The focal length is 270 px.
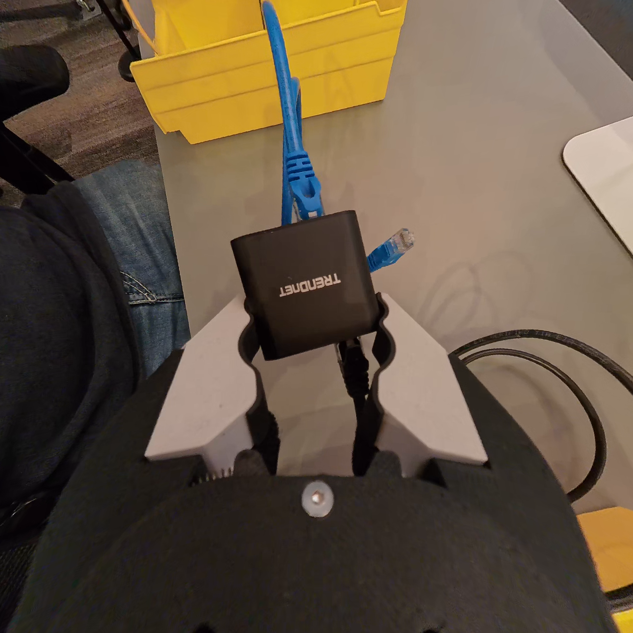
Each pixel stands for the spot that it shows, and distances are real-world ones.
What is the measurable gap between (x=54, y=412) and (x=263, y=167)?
331mm

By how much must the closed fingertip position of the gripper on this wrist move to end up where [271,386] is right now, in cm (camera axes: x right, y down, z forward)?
(-4.6, 8.6, 11.8)

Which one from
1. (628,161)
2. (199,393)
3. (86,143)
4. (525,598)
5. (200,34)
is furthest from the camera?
(86,143)

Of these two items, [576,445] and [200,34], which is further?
[200,34]

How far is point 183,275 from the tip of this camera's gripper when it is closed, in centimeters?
23.0

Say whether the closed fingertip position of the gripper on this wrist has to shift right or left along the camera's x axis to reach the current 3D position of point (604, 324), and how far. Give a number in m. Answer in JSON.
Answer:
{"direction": "right", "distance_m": 0.269}

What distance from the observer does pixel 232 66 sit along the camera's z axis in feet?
0.874

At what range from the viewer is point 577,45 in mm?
332

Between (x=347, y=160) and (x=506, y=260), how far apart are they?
0.706ft

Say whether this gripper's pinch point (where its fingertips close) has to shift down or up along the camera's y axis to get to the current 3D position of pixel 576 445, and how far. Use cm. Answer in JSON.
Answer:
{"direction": "down", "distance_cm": 12.5}

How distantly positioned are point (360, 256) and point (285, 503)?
8.7cm

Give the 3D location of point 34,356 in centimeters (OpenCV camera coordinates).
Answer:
(-22.6, 3.2, 21.3)

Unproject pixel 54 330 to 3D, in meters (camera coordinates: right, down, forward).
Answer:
(-0.228, 0.012, 0.231)

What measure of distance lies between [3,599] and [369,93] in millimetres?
574

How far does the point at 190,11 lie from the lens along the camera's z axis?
359 mm

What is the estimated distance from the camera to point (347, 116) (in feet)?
1.136

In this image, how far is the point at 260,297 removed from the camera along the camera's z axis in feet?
0.347

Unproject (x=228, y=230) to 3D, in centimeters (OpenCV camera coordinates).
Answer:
(-10.7, -10.5, 32.3)

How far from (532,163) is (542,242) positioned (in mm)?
99

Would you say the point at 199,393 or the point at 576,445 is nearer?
the point at 199,393

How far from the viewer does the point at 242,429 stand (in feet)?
0.222

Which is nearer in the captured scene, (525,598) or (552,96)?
(525,598)

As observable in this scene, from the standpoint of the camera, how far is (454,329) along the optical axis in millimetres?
264

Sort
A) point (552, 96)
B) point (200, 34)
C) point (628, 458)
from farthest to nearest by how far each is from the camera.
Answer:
point (200, 34) → point (552, 96) → point (628, 458)

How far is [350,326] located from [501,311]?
0.228 m

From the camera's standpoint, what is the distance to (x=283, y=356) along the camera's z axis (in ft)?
0.358

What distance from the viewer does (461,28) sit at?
0.361 meters
